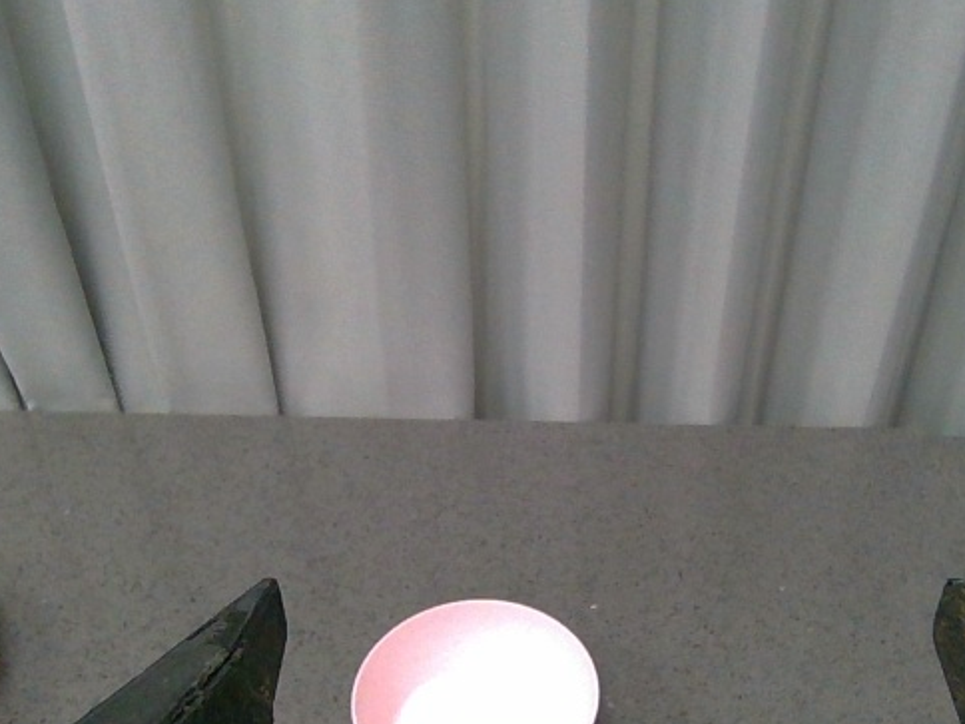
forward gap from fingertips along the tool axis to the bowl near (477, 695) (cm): 22.8
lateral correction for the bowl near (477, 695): left
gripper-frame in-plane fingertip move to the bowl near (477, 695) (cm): left by 3.8 and down by 28.2
